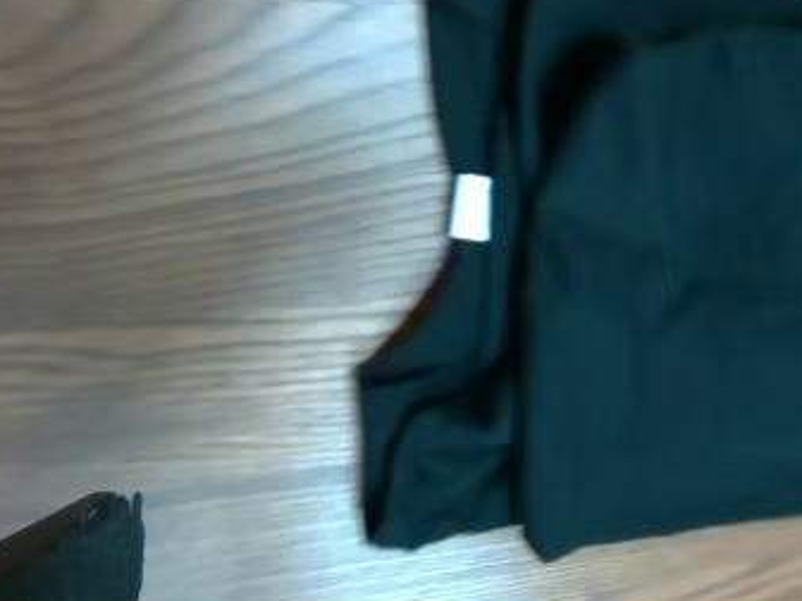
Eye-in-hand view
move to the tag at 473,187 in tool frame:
left 0.6 in, down 1.5 in, forward 8.9 in
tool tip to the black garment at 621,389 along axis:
8.2 in
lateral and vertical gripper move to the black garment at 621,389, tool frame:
right 1.9 in, down 4.9 in
